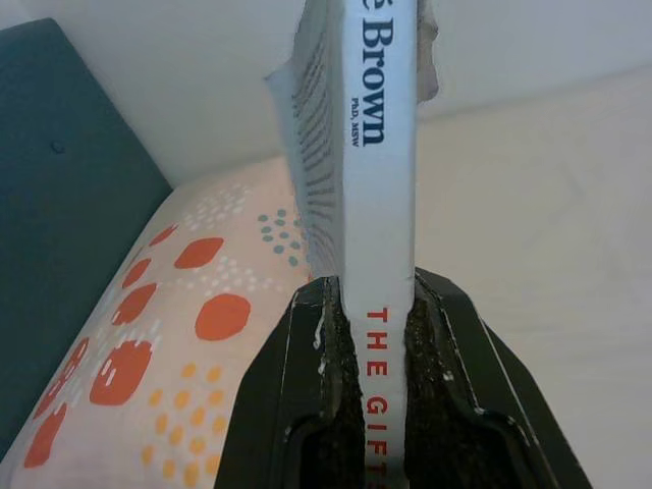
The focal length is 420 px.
Operator: Would you say point (80, 391) or point (423, 300) is farther from the camera?
Robot: point (80, 391)
Operator: quick check: point (211, 429) or point (269, 252) closer to cam?
Robot: point (211, 429)
Operator: What's the distance from my viewpoint to point (438, 284) in cm? A rough figure will do. Leave out the unit.
Robot: 8
Operator: Has point (410, 84) got more than 17 centimeters of space between it and the camera? Write 1 for yes and 0 for no.
Robot: 0
